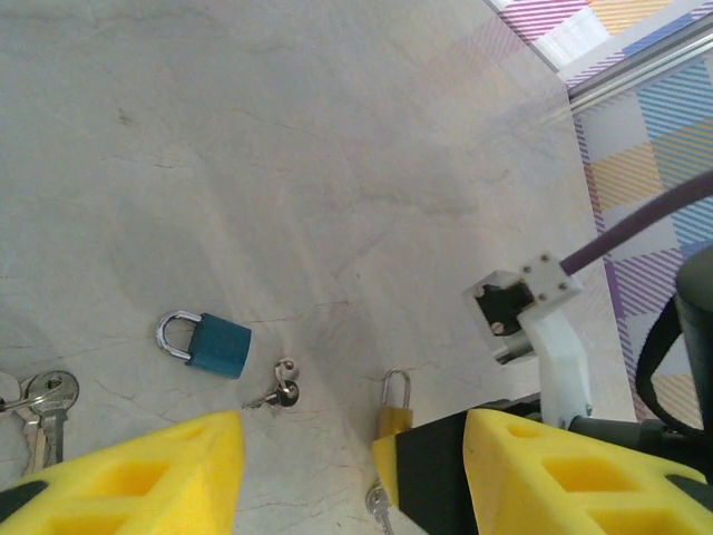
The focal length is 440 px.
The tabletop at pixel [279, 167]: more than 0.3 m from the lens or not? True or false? false
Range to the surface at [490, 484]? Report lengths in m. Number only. 0.078
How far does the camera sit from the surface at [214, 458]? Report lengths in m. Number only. 0.074
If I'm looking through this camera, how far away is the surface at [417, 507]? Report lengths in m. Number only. 0.197
